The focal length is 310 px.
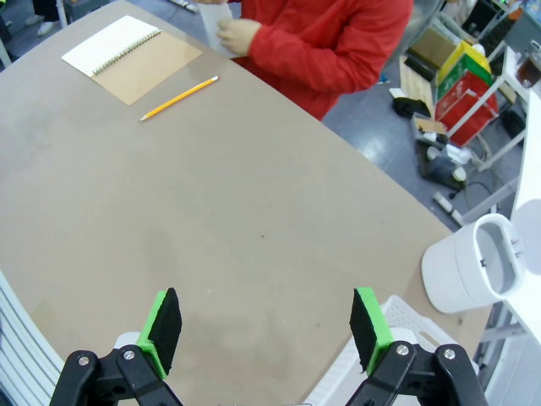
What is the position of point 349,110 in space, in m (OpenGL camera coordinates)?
(0.501, 0.642, -1.839)

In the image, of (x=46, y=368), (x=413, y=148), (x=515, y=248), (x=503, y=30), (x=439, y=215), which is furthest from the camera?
(x=503, y=30)

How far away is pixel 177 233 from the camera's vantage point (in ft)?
1.422

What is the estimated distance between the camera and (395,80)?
2110mm

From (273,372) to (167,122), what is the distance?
439 millimetres

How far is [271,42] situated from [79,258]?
0.517 metres

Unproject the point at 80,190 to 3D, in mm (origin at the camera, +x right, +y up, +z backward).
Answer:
(-305, 33, -427)

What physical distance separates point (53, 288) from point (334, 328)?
1.376 ft

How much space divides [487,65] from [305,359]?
2.552 metres

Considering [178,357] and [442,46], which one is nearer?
[178,357]

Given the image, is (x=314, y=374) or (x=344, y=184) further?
(x=344, y=184)

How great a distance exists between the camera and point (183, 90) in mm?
542

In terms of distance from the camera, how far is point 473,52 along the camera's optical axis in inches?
72.79

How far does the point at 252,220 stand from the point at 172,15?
219.9cm

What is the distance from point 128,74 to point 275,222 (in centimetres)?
42.4

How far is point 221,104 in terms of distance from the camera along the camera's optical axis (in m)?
0.543

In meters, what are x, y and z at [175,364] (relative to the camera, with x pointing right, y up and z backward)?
(-0.127, -0.203, -0.361)

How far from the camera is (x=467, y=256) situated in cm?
36.9

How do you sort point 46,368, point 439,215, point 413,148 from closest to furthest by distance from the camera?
point 46,368
point 439,215
point 413,148

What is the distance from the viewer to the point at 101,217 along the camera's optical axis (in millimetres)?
419

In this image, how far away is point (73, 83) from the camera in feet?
1.665

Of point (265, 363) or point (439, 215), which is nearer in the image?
point (265, 363)

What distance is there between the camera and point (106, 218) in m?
0.420
